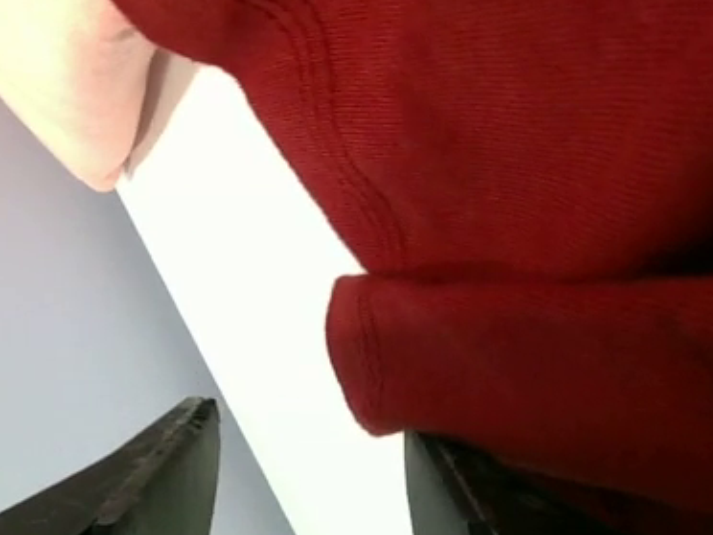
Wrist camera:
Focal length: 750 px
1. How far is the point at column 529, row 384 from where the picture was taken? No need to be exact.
0.10m
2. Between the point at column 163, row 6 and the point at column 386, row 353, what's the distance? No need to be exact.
0.06m
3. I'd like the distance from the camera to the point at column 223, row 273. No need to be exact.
0.26m
